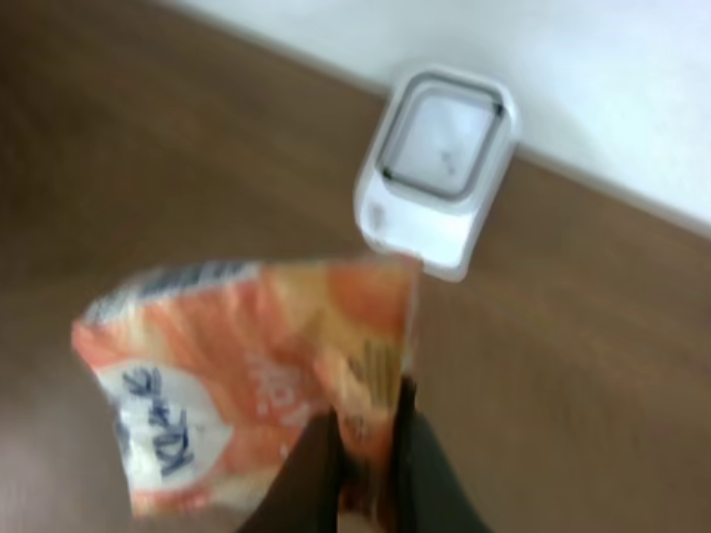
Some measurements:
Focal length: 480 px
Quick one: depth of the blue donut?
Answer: not in the image
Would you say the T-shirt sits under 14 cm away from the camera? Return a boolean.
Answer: not found
What's the camera depth reading for the spot at [236, 458]?
Answer: 12 cm
Find the white barcode scanner. Give the pixel, then the depth in cm.
Answer: [437, 166], 34 cm
